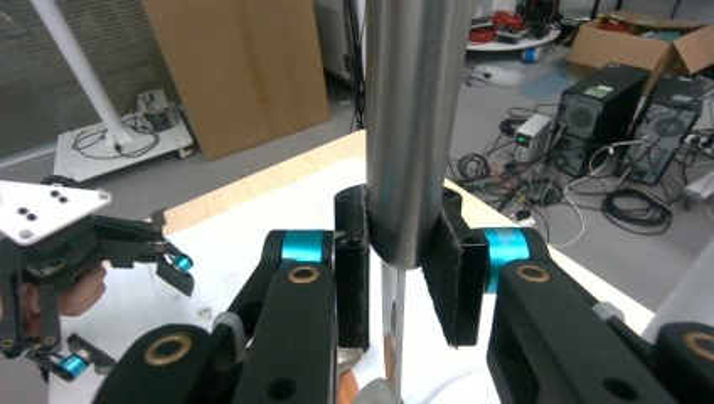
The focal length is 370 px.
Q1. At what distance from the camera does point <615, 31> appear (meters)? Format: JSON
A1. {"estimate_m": 2.27}

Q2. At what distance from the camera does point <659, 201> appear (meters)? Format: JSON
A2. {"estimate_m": 1.40}

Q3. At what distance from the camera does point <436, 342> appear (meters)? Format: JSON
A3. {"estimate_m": 0.39}

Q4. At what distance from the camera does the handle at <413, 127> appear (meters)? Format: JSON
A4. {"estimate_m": 0.07}

